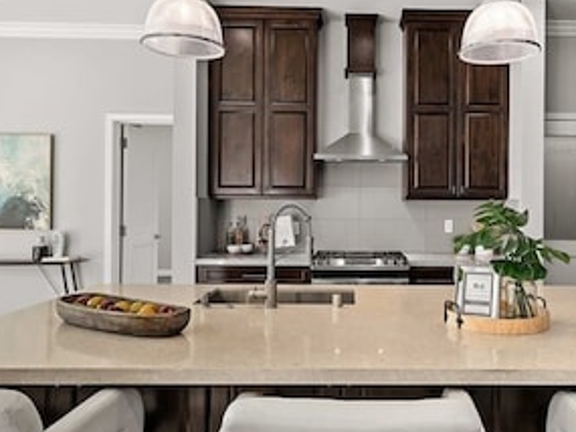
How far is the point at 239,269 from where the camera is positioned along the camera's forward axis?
4.89 meters

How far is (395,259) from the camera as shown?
4.83 meters

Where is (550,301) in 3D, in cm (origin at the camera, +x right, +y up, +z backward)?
(110, -36, -262)

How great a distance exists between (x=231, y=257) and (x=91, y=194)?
169 centimetres

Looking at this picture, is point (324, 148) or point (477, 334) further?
point (324, 148)

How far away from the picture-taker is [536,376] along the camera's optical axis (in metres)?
1.57

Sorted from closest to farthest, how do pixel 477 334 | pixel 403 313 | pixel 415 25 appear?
pixel 477 334 < pixel 403 313 < pixel 415 25

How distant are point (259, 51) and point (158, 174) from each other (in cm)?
204

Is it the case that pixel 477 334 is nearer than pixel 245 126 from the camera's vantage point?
Yes

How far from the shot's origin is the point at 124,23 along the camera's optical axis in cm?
582

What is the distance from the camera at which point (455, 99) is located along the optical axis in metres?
4.83

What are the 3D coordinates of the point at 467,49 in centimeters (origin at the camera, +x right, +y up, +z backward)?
(72, 67, -254)

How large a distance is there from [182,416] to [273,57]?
3.53m

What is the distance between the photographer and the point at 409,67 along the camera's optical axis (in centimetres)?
489

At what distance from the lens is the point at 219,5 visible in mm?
5105

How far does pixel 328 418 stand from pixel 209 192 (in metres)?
3.97

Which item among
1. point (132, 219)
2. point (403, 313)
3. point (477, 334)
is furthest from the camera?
point (132, 219)

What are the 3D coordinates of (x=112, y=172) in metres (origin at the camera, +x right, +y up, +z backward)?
(-1.49, 0.38, -5.95)

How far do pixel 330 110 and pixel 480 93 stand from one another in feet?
4.04

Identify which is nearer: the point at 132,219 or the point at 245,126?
the point at 245,126

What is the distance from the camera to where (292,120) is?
506 cm

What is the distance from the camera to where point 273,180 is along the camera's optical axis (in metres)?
5.12

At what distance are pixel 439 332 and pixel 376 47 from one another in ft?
11.7
